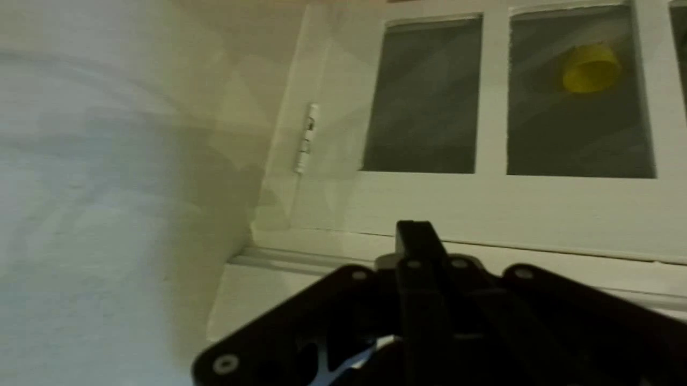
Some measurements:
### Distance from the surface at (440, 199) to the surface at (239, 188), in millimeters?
175 mm

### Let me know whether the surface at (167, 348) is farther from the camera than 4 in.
yep

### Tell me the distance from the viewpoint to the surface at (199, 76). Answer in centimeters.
29.3 cm

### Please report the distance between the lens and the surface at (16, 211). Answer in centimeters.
18.1 cm

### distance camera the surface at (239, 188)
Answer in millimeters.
349 mm

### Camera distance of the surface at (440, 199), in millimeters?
336 mm

